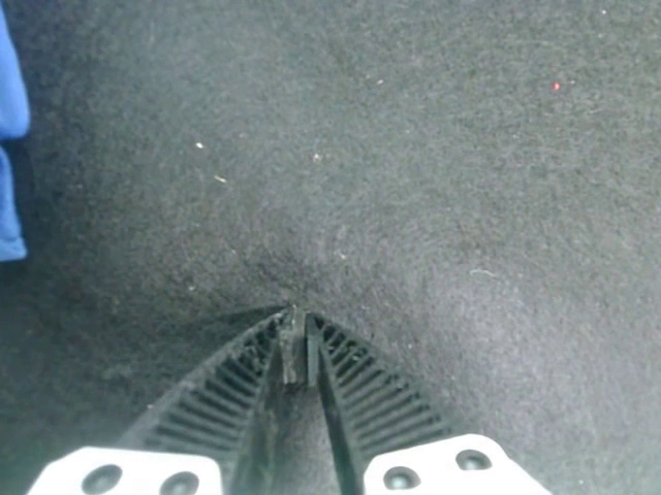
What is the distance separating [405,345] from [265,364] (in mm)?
65

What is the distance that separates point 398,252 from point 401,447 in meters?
0.079

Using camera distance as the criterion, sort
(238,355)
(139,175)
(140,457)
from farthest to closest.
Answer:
(139,175)
(238,355)
(140,457)

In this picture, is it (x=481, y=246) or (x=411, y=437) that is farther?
(x=481, y=246)

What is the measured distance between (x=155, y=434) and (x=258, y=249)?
0.074 meters

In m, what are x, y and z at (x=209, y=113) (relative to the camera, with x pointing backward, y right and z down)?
(-0.144, -0.035, -0.039)

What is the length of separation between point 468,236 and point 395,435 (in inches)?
3.43

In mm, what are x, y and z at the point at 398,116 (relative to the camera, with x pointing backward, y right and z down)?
(-151, 24, -40)

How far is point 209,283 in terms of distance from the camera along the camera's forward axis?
0.144 m

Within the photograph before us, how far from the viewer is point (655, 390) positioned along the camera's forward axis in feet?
0.526

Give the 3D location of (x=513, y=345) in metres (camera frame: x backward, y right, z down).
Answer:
(-0.156, 0.062, 0.035)

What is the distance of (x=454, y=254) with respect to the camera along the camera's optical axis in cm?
15.4

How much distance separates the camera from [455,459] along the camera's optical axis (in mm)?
75

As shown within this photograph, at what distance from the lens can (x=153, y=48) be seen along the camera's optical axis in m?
0.142

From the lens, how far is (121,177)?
0.141 meters

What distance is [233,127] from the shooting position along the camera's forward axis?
0.475 feet

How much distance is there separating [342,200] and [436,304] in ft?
0.151

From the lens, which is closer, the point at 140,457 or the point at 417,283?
the point at 140,457

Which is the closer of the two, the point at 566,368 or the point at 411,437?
the point at 411,437

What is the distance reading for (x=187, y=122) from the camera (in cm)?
14.3

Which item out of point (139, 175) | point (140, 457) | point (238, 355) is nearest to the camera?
point (140, 457)

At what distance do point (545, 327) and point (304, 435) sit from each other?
87 mm

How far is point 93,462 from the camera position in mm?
72
